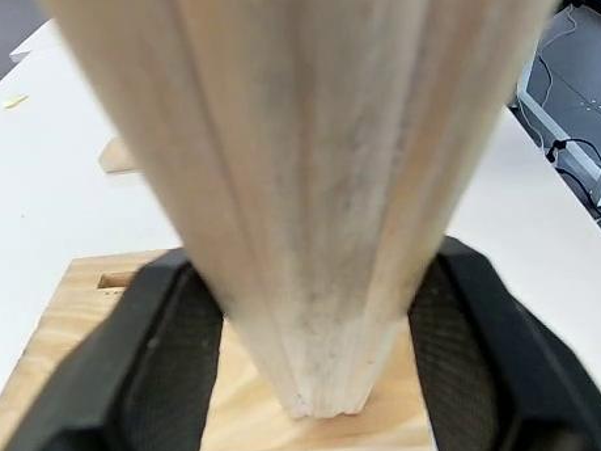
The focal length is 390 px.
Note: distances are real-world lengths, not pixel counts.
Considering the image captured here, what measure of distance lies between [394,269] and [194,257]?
0.035 metres

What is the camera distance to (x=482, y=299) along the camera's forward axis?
0.203ft

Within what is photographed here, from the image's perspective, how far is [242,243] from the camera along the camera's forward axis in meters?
0.063

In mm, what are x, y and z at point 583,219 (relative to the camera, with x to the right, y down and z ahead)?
(200, -4, 284)

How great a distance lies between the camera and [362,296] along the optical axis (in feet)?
0.241

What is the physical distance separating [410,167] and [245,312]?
0.045 meters

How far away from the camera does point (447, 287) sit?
65mm

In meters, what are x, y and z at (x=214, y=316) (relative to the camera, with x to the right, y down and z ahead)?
(-0.018, 0.019, 0.080)

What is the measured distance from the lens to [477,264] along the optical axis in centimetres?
6.8

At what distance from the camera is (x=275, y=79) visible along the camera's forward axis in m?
0.045

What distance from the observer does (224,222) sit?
6.0 centimetres

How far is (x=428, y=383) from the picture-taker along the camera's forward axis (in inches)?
2.92

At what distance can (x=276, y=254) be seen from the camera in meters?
0.063

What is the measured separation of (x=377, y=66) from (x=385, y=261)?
1.31 inches

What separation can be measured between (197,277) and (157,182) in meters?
0.023

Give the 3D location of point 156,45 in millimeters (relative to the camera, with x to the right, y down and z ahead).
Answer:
(-16, -20, 44)

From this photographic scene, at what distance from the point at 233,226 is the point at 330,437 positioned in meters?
0.126
